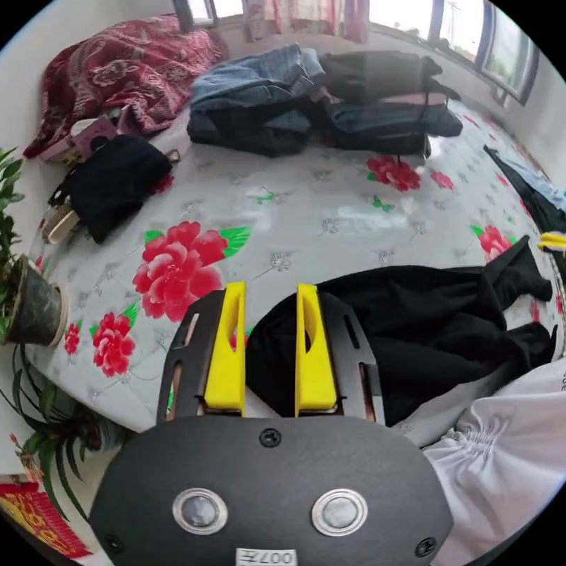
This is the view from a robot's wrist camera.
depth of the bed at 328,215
374 mm
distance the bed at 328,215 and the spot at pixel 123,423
594 mm
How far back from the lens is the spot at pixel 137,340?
300 mm
